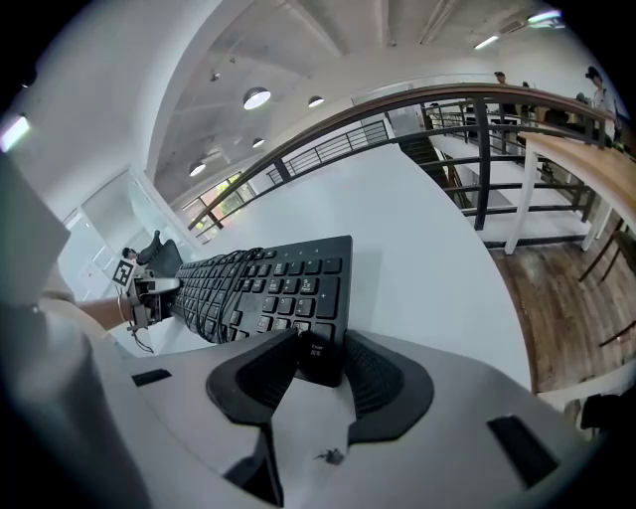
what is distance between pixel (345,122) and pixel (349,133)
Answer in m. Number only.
5.670
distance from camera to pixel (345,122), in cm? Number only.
63.8
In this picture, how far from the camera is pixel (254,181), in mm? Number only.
5229
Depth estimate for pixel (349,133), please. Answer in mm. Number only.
4710
